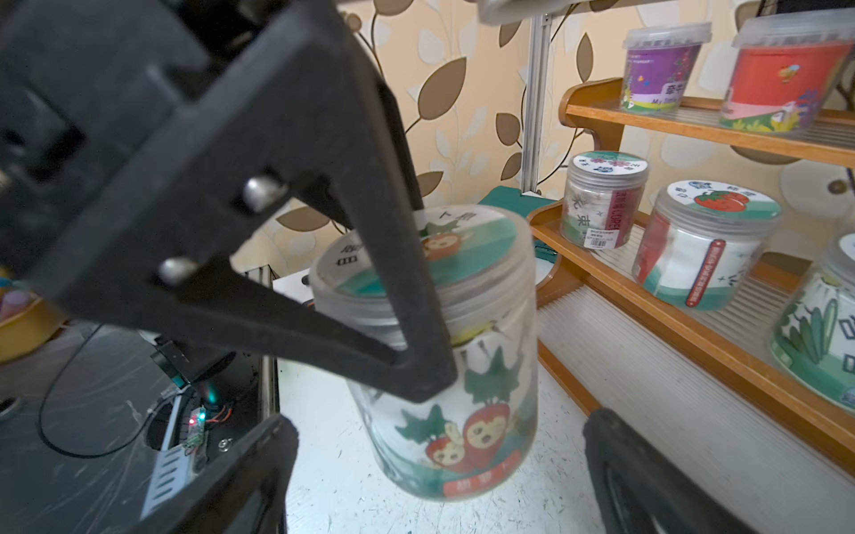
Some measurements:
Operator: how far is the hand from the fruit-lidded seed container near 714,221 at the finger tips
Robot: 10.6 in in a straight line.
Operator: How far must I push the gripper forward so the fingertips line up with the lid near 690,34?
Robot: 9.9 in ahead.
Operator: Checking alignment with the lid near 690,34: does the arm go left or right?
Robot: I'd say right.
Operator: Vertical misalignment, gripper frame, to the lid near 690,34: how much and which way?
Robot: A correction of 5.4 in up.
